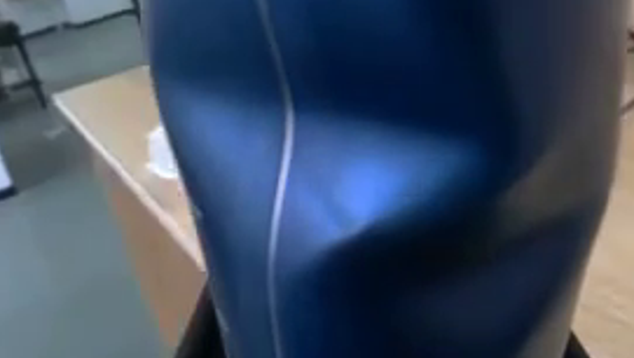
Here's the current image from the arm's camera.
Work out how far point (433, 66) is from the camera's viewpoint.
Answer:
1.8 in
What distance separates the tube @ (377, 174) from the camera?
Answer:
1.9 in
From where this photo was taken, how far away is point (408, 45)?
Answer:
1.8 in
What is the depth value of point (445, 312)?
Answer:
2.1 in
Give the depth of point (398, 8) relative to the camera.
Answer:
1.8 in
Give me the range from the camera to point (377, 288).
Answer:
2.0 in
